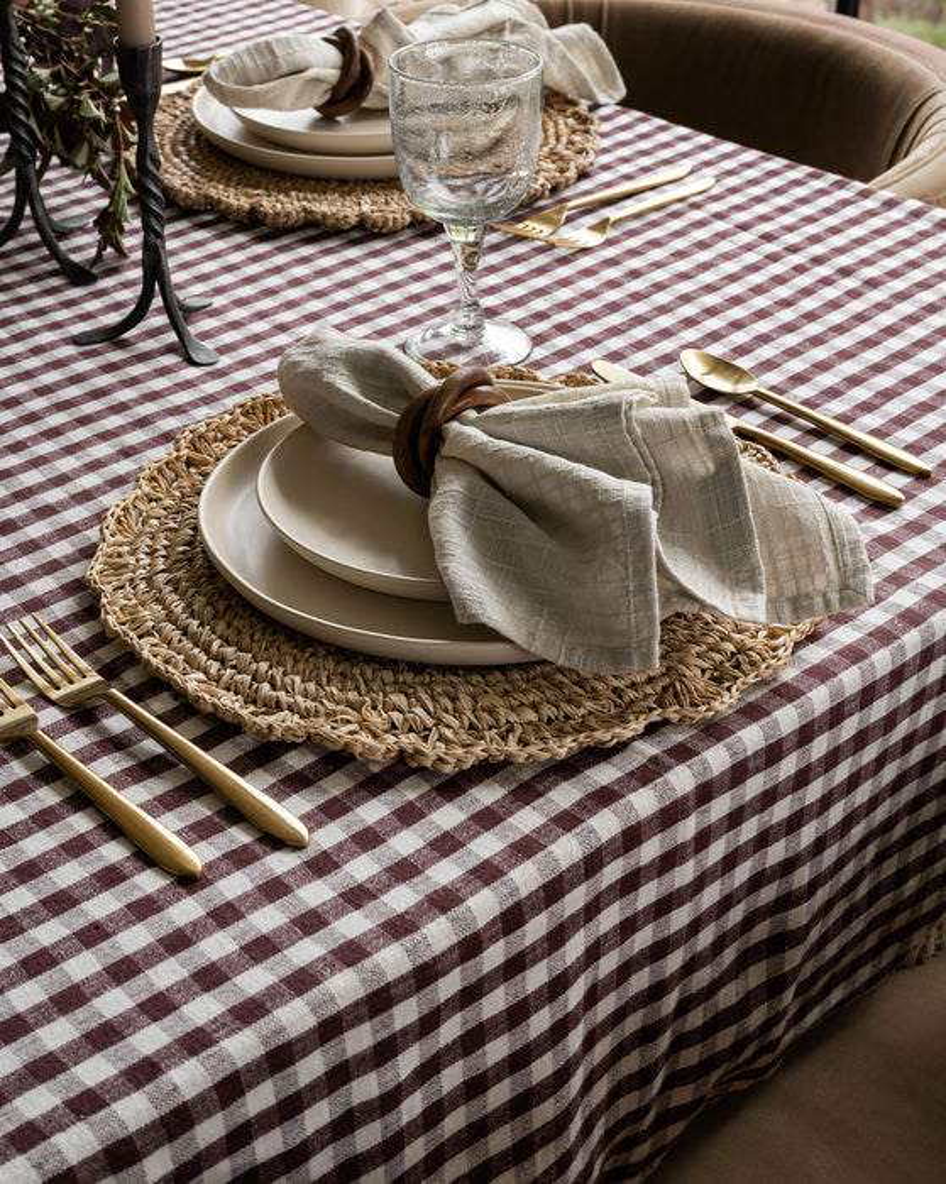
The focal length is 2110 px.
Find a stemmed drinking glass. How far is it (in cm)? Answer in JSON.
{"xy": [466, 169], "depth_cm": 125.3}
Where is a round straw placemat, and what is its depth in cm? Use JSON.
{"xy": [368, 687], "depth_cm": 101.9}
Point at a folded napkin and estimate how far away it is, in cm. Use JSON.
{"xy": [594, 509], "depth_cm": 99.7}
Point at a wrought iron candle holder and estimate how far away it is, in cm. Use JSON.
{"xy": [151, 210], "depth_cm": 135.7}
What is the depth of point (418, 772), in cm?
99.1
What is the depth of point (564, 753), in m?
0.981
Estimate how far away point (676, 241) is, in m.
1.484
